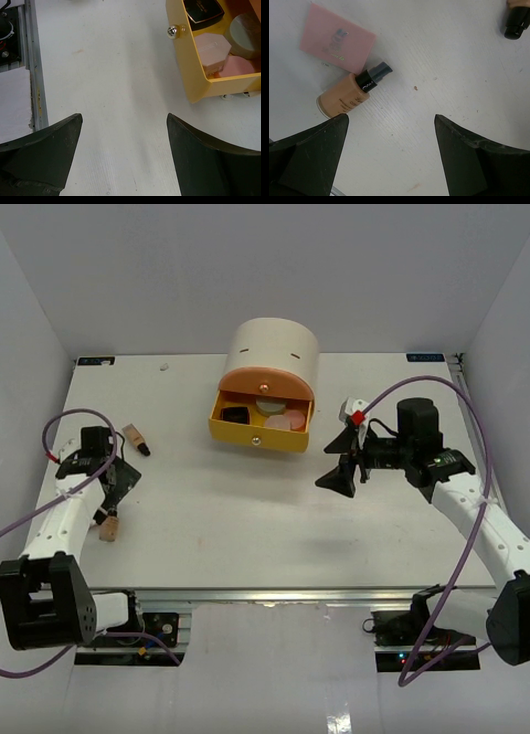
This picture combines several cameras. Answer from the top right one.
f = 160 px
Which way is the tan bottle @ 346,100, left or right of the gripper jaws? Left, no doubt.
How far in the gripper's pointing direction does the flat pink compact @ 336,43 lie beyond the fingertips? The flat pink compact @ 336,43: 3.4 inches.
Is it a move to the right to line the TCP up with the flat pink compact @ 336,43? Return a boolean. False
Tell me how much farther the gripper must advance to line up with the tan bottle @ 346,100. The tan bottle @ 346,100: 1.2 inches.
